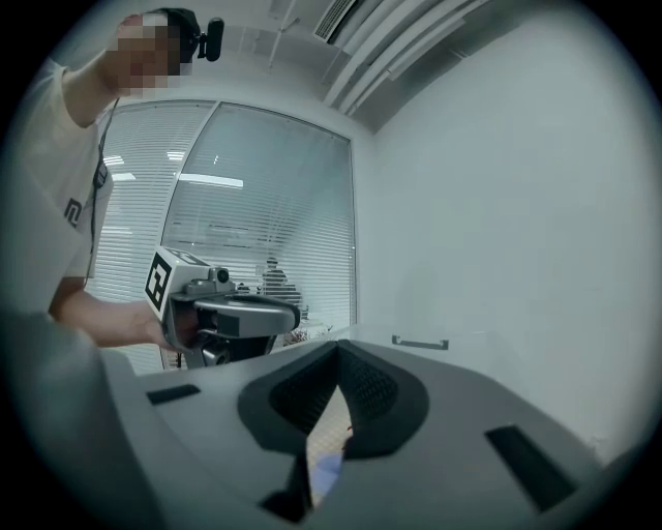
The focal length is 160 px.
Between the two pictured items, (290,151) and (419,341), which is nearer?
(419,341)

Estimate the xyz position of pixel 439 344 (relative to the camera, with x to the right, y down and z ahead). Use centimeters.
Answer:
(30.4, 23.4, 37.1)

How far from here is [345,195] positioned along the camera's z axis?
3.254ft

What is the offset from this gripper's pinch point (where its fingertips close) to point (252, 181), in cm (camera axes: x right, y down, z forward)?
(-42.3, -48.7, 61.8)

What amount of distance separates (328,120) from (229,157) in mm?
840

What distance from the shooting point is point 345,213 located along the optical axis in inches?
38.42

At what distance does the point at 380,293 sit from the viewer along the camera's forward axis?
100.9 centimetres

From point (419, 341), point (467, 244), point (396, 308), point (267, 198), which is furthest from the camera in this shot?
point (396, 308)

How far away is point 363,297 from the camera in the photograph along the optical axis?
95.0 cm

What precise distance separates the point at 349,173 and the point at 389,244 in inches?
23.08

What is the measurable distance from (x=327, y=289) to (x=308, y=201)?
51.8cm

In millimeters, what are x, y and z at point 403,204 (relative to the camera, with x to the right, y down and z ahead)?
(468, -390, 953)

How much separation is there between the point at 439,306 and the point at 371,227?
2.121ft

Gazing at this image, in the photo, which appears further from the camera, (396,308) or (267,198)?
(396,308)

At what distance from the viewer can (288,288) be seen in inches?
30.12

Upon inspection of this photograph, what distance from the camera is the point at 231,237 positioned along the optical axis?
659 mm

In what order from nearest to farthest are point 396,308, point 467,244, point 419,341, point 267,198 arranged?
point 419,341, point 467,244, point 267,198, point 396,308

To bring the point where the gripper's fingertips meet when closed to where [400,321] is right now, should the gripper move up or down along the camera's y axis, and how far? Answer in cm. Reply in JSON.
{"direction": "down", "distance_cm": 31.6}

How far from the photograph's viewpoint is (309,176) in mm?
886

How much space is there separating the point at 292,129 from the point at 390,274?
3.940 ft

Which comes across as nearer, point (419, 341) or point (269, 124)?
point (419, 341)

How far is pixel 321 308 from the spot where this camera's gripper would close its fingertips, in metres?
0.760

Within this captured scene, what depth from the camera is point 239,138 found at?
69.4cm

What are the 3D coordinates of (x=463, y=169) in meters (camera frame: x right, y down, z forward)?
(0.672, -0.484, 0.593)

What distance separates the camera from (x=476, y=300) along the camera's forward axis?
55.2cm

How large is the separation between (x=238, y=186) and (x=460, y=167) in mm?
1166

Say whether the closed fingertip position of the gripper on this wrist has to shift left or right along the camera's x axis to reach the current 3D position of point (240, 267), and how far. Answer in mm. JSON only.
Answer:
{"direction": "left", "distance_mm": 428}
